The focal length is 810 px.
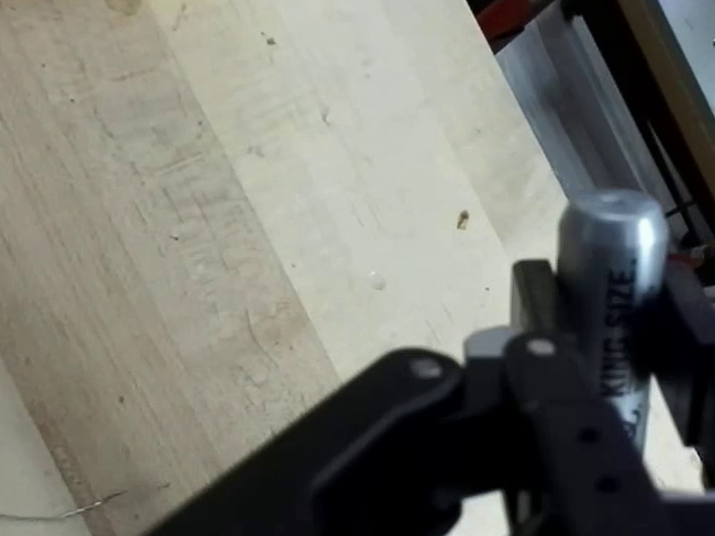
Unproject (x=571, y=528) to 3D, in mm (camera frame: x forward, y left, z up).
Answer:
(80, -21, -26)

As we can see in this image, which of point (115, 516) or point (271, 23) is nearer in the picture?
point (115, 516)

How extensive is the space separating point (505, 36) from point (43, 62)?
443mm

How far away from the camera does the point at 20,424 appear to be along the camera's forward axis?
0.260 meters

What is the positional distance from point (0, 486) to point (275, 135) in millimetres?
146

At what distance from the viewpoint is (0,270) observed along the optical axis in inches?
10.49

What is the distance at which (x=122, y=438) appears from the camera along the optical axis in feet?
0.883

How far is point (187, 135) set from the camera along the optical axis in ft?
0.976

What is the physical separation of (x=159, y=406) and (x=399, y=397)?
178 mm

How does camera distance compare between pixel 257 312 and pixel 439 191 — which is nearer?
pixel 257 312

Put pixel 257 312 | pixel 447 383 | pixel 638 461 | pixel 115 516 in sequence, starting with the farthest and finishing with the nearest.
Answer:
pixel 257 312 → pixel 115 516 → pixel 447 383 → pixel 638 461

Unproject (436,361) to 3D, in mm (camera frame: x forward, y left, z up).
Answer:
(121, -12, -14)

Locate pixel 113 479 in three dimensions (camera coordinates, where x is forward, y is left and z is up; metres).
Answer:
(0.266, 0.075, -0.066)

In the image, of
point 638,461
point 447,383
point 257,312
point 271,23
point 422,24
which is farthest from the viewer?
point 422,24

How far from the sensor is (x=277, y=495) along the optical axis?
0.315 ft

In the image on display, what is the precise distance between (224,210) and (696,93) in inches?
13.01

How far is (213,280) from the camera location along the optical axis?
0.951 ft

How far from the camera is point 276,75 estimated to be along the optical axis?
0.316 m

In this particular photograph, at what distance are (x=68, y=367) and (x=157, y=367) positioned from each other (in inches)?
1.04

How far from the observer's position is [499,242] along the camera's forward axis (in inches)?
13.34

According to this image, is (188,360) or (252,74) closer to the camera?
(188,360)

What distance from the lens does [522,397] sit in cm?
11.0

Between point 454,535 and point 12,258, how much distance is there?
0.180 m
